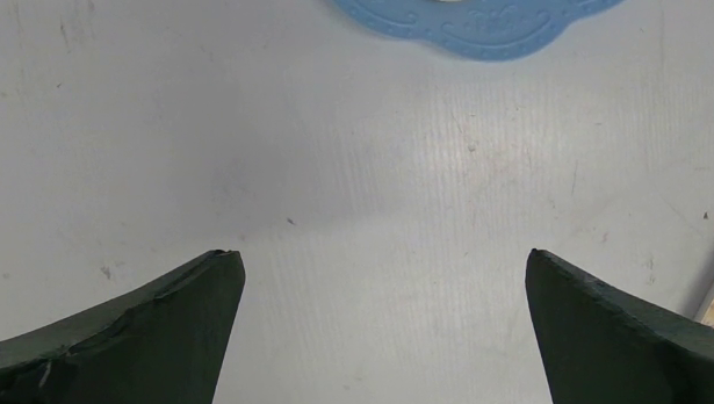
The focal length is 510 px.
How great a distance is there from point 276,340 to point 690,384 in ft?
1.094

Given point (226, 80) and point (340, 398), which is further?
point (340, 398)

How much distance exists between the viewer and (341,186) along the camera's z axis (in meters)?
0.351

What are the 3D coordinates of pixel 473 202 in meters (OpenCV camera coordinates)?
(0.083, 0.000, 0.354)

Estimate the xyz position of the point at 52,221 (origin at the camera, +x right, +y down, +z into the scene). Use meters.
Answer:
(-0.208, 0.013, 0.356)

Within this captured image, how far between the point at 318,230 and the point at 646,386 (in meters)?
0.289

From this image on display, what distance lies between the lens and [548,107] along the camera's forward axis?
0.341 metres

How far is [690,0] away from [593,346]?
0.334m

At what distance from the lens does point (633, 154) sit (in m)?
0.348

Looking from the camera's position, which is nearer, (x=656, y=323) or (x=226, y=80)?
(x=656, y=323)

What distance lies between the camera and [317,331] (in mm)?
372

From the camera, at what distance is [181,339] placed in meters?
0.112

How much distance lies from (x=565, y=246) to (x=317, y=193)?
0.185 metres

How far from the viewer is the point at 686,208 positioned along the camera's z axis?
0.356 m

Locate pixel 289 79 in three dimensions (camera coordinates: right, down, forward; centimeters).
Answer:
(-4.4, -8.1, 33.7)

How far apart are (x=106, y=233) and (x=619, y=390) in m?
0.349

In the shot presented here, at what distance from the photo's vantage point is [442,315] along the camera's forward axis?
0.371 meters

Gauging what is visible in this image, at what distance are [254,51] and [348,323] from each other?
0.200 m

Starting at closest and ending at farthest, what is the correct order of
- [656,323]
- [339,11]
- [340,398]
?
[656,323], [339,11], [340,398]

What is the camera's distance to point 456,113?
1.120 ft

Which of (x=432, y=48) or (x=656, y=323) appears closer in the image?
(x=656, y=323)

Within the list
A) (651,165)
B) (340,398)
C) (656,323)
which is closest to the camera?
(656,323)

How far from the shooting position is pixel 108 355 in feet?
0.275
